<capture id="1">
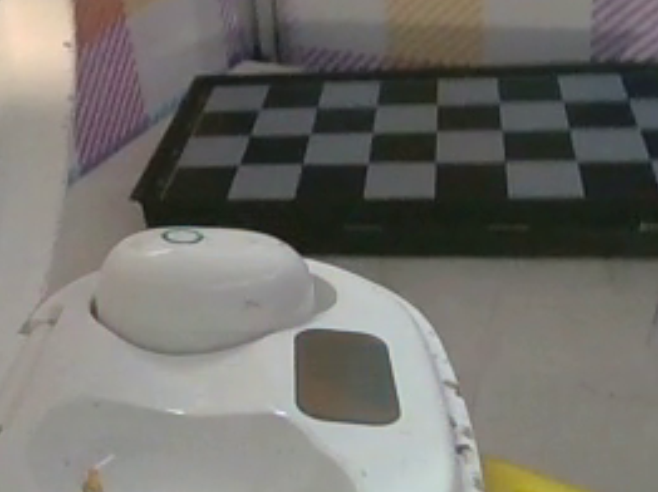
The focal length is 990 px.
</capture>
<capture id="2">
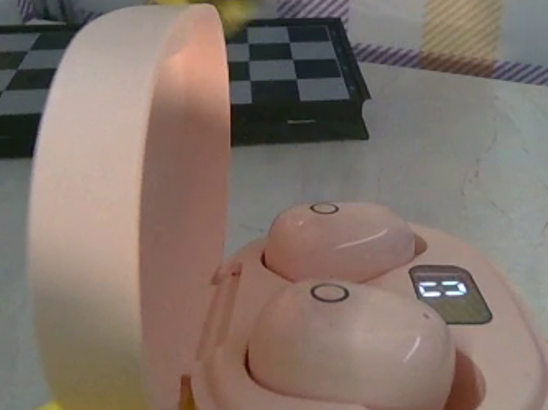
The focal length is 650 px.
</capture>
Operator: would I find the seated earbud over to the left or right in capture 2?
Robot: right
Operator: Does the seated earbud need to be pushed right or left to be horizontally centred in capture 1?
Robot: right
